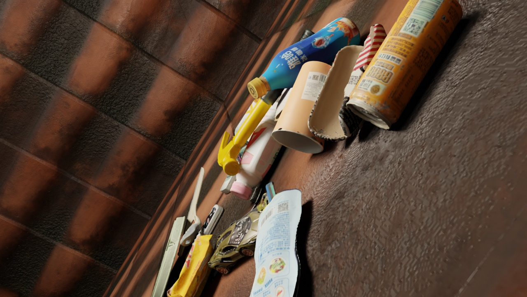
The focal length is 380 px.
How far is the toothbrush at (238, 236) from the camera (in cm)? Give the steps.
Opposite edges: (265, 192), (208, 265)
Physical span across the line of sight ≈ 16.9 cm
Span in the image = √((265 − 208)² + (265 − 192)²) = 93 px
Distance = focal length × physical span ÷ span in the image = 380 × 16.9 ÷ 93 = 69.1 cm
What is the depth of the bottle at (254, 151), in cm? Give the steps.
Opposite edges: (277, 103), (232, 193)
Physical span across the line of sight ≈ 19.8 cm
Span in the image = √((277 − 232)² + (193 − 103)²) = 101 px
Distance = focal length × physical span ÷ span in the image = 380 × 19.8 ÷ 101 = 74.5 cm
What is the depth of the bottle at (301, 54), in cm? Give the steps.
Opposite edges: (248, 91), (357, 26)
Physical span across the line of sight ≈ 21.4 cm
Span in the image = √((357 − 248)² + (91 − 26)²) = 127 px
Distance = focal length × physical span ÷ span in the image = 380 × 21.4 ÷ 127 = 64.0 cm
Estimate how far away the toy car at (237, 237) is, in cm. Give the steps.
Opposite edges: (208, 263), (260, 212)
Physical span across the line of sight ≈ 12.0 cm
Span in the image = √((260 − 208)² + (263 − 212)²) = 73 px
Distance = focal length × physical span ÷ span in the image = 380 × 12.0 ÷ 73 = 62.5 cm
